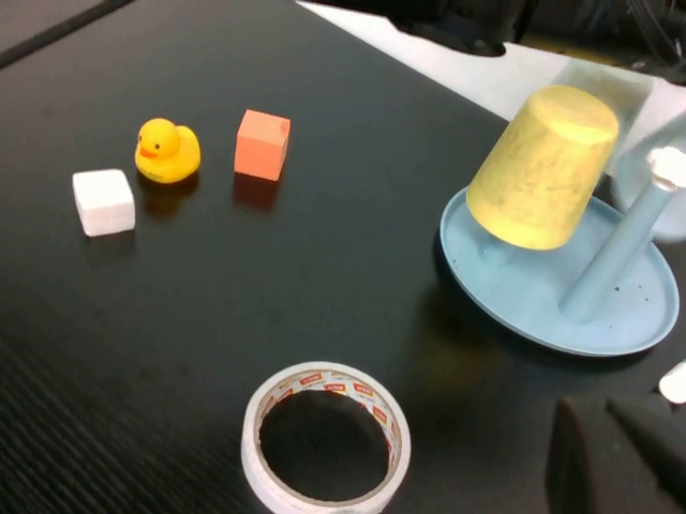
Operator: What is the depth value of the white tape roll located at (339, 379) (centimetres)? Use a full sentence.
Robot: In camera coordinates, the white tape roll located at (339, 379) has a depth of 36.5 centimetres.
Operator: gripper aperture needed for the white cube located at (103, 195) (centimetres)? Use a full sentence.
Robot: The white cube located at (103, 195) measures 3.4 centimetres across.
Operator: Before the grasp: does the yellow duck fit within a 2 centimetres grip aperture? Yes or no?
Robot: no
